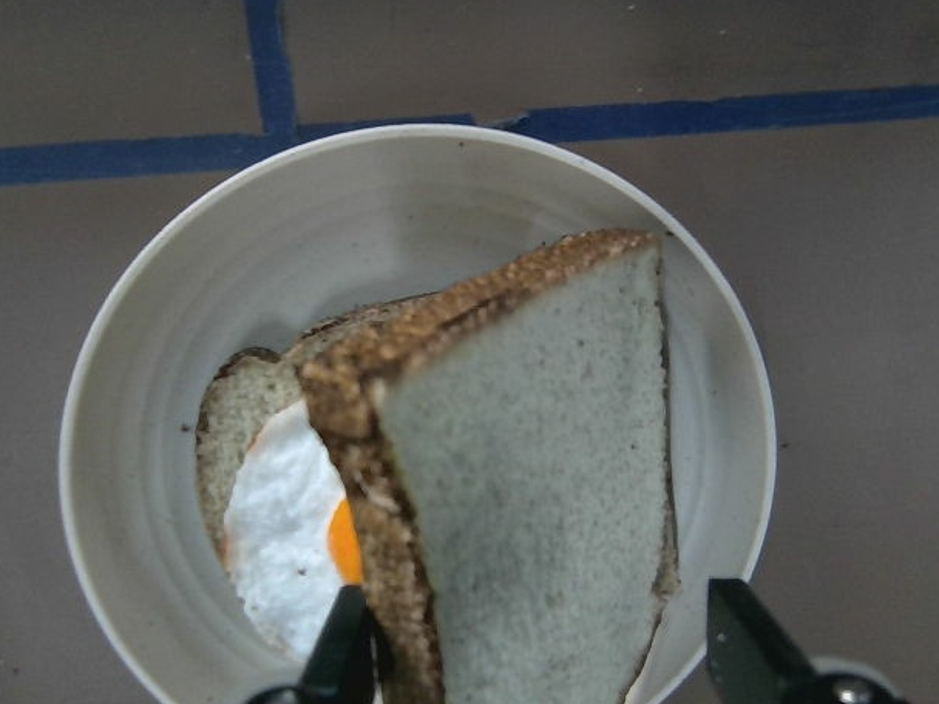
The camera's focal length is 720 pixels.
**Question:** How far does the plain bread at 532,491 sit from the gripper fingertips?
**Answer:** About 1.2 inches.

